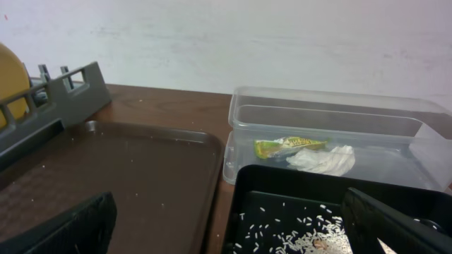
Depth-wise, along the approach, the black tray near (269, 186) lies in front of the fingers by 182 mm.
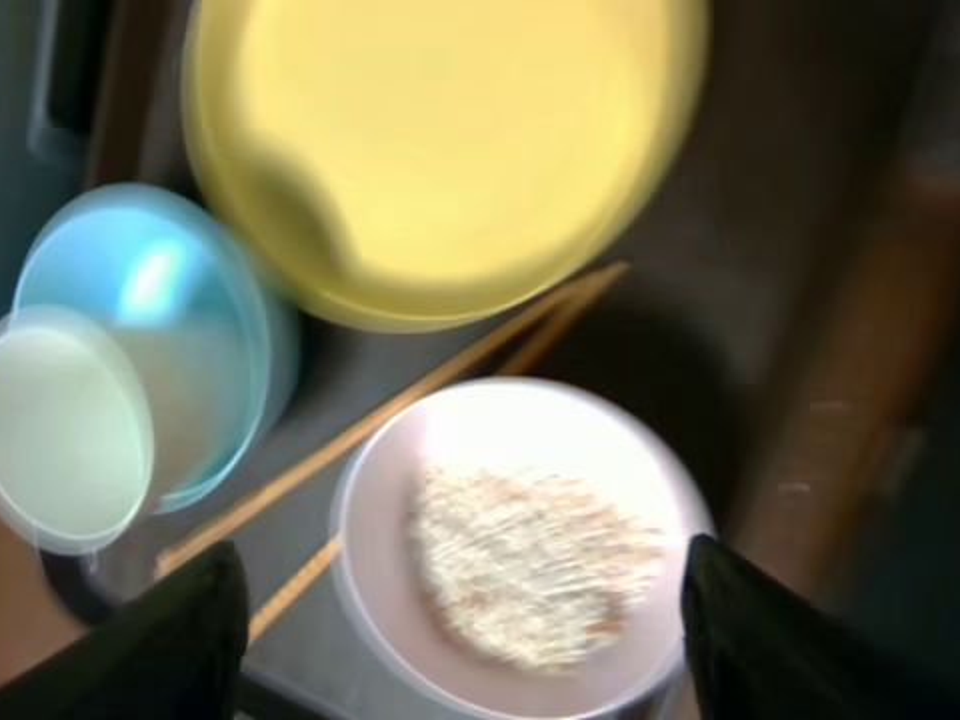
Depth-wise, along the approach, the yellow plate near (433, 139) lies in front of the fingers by 186 mm.
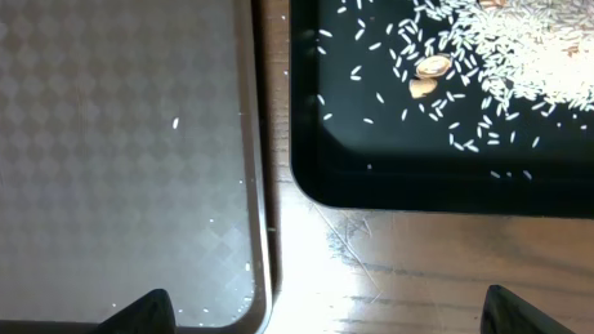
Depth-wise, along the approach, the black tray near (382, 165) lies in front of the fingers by 161 mm.
